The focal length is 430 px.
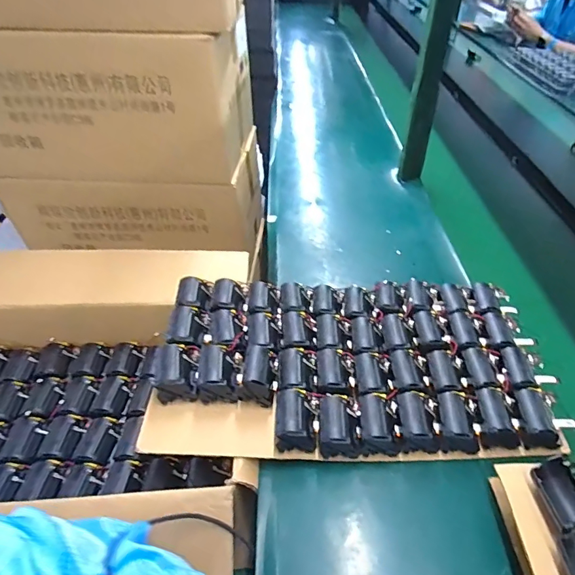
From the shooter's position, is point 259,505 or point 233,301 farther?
point 233,301

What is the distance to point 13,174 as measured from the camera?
967 mm

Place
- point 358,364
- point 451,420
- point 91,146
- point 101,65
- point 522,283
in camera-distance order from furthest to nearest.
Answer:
1. point 91,146
2. point 101,65
3. point 522,283
4. point 358,364
5. point 451,420

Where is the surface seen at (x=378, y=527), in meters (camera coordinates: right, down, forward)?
(0.104, 0.270, 0.444)

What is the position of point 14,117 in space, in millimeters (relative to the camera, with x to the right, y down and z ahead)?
(-492, -301, 895)

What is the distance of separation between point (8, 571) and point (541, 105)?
6.344 feet

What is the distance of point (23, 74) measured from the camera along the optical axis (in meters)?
0.834

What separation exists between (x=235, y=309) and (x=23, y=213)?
660mm

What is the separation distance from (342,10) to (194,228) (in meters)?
1.951

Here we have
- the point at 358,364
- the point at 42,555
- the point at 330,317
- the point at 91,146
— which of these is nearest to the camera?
the point at 42,555

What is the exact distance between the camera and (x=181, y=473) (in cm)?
54.5

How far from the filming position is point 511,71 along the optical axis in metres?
1.782

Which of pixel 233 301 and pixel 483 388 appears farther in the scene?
pixel 233 301

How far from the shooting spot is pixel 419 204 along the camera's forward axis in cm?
94.6

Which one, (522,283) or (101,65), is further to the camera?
(101,65)

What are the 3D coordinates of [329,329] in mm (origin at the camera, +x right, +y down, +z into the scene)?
(63, 62, 602)

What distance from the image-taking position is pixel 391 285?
2.213 ft

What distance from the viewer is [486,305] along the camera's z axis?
631 mm

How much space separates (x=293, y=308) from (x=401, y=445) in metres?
0.255

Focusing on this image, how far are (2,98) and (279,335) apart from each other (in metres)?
0.679

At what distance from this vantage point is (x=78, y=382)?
67.4cm

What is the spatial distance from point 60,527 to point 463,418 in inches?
16.50

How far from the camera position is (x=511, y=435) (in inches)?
18.21
